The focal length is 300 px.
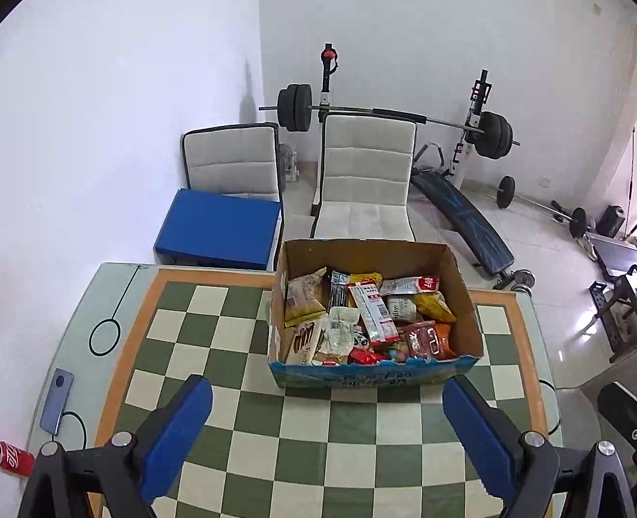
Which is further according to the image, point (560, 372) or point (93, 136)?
point (560, 372)

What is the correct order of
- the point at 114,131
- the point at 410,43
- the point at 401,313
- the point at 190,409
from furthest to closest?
the point at 410,43 → the point at 114,131 → the point at 401,313 → the point at 190,409

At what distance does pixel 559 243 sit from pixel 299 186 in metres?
2.062

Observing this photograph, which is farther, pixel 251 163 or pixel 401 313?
pixel 251 163

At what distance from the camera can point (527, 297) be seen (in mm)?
575

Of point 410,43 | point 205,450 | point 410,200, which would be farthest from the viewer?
point 410,200

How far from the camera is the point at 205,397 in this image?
0.101 metres

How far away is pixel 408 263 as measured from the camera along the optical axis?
1.865ft

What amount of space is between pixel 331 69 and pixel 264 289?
1.462m

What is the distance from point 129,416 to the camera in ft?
1.297

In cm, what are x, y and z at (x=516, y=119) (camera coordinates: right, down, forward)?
(140.1, -105.8, 162.3)

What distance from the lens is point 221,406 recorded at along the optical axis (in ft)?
1.396

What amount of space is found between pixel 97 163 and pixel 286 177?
1.576 meters

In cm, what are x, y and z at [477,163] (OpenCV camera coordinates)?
(120.0, -75.9, 195.8)

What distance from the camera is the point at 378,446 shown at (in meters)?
0.381

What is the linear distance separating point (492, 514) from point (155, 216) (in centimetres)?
119.1

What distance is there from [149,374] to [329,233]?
0.822 m

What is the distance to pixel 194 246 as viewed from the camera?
3.121ft

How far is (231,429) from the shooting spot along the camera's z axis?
0.399 m

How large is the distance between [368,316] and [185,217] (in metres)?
0.802

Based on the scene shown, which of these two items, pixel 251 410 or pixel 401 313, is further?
pixel 401 313

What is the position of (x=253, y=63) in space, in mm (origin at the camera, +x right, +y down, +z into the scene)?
(-405, -1224, 1525)

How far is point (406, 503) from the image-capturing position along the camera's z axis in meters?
0.311
